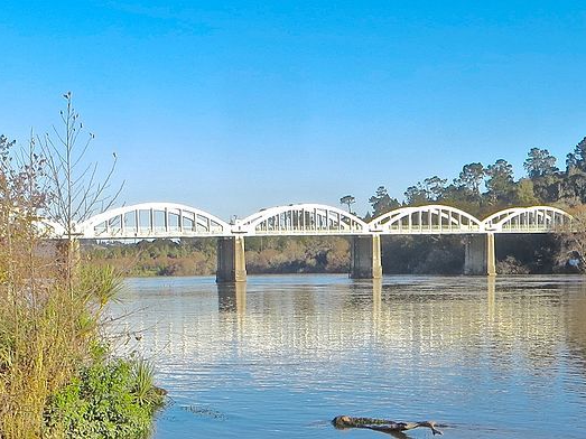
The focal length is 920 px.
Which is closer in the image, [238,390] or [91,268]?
[91,268]

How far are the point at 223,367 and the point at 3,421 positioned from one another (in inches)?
432

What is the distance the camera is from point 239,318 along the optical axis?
37.7 meters

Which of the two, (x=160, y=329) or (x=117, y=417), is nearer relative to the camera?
(x=117, y=417)

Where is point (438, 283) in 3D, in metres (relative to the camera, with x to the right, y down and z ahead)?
(12.40, 5.49, 78.43)

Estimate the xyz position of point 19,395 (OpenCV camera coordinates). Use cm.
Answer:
(-322, 208, 1069)

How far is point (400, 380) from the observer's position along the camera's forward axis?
1906cm

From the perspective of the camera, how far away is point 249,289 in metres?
73.5

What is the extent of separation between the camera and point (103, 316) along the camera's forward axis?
13559mm

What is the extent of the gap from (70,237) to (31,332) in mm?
1405

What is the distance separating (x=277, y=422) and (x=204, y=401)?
2.45m

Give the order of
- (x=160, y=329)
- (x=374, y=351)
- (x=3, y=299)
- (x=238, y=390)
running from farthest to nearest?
(x=160, y=329), (x=374, y=351), (x=238, y=390), (x=3, y=299)

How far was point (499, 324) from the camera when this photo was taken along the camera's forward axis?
107 ft

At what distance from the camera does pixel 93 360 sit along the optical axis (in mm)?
12623

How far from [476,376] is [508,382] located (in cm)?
94

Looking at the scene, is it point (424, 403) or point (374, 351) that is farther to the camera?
point (374, 351)

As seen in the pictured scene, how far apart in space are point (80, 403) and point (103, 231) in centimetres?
312

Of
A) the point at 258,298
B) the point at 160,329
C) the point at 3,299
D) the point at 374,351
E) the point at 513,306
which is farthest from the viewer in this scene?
the point at 258,298

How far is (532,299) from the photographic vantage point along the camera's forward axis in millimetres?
47377

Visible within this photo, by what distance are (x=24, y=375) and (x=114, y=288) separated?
2.13 m

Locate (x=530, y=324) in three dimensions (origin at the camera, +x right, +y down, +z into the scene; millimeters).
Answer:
(8197, 3618, 31881)

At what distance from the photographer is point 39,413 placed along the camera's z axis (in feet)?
36.3

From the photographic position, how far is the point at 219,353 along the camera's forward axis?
24.4 meters
